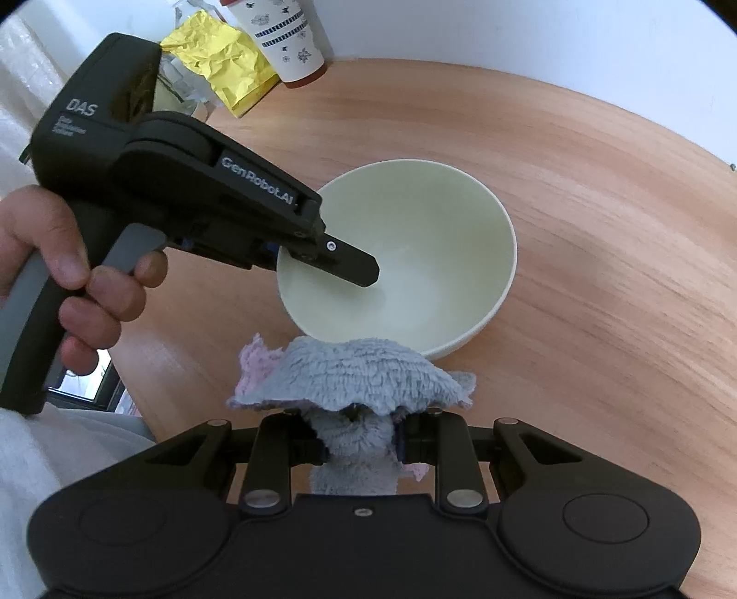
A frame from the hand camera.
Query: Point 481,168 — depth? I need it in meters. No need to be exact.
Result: The depth is 0.23 m.
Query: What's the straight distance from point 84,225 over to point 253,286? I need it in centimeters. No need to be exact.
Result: Somewhere around 17 cm.
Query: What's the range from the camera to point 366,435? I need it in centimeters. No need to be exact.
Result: That's 10 cm.
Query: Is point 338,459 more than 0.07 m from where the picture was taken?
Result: Yes.
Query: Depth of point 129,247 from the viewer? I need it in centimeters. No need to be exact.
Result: The camera is 10 cm from point 129,247.
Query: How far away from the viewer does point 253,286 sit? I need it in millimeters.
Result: Estimated at 258 mm.
